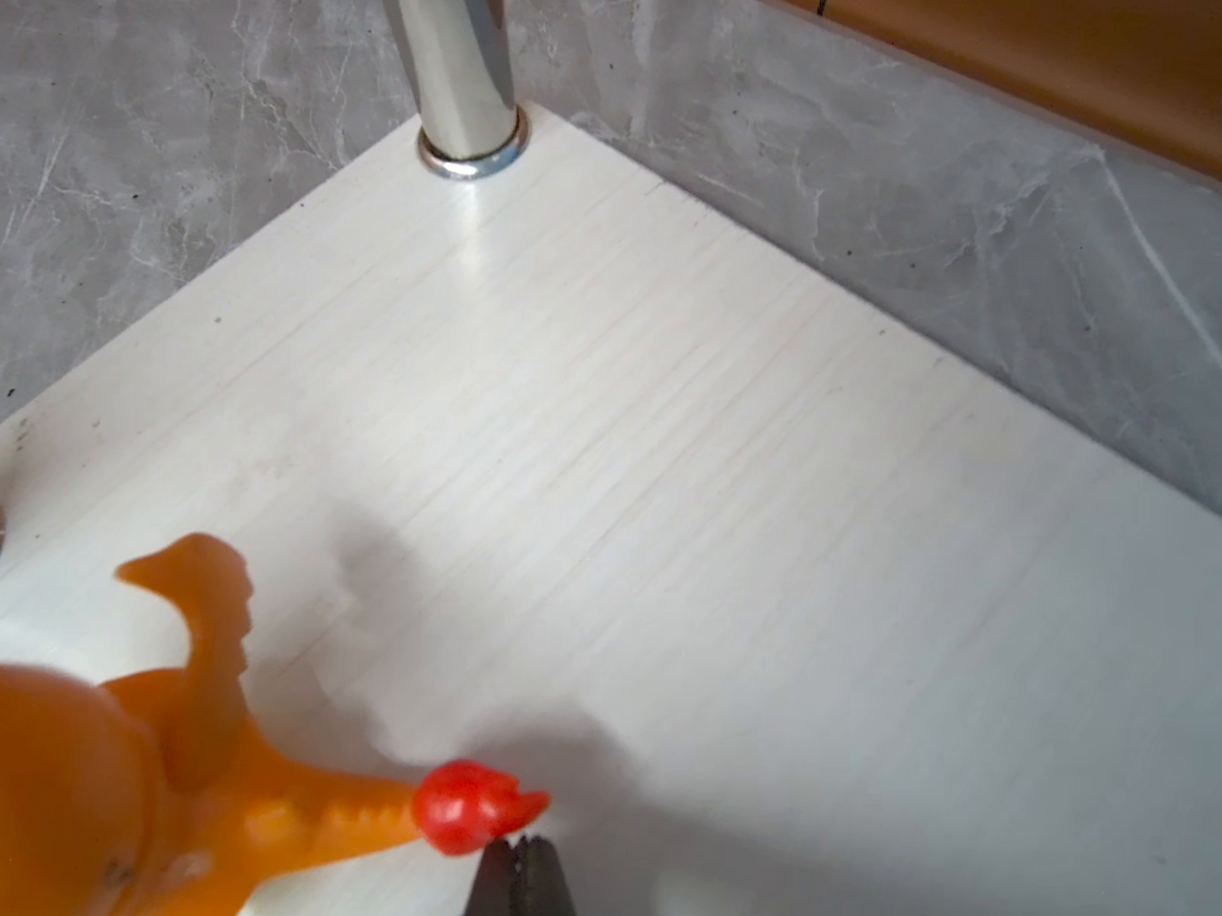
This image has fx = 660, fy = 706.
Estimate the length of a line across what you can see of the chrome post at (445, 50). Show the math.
Real span ≈ 2.5 cm
Edges: (403, 58), (506, 40)
Span in pixels = sqrt((506 - 403)^2 + (58 - 40)^2) = 105 px
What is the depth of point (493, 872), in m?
0.084
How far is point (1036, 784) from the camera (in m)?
0.101
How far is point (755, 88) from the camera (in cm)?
27.2
